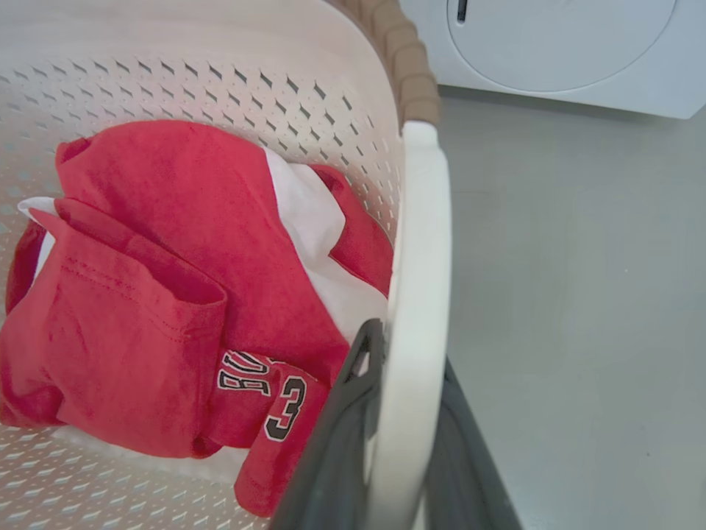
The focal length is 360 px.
<question>Pixel 130,488 — depth? Tell me briefly.</question>
<answer>Looks like 17.9 cm.</answer>
<question>Pixel 580,171 — depth? Tell me briefly.</question>
<answer>Looks like 23.8 cm.</answer>
<question>Pixel 675,471 — depth? Tell me briefly.</question>
<answer>Looks like 18.2 cm.</answer>
<question>Pixel 185,400 — depth? Tell me briefly.</question>
<answer>Looks like 14.9 cm.</answer>
<question>Pixel 101,235 — depth? Tell me briefly.</question>
<answer>Looks like 17.8 cm.</answer>
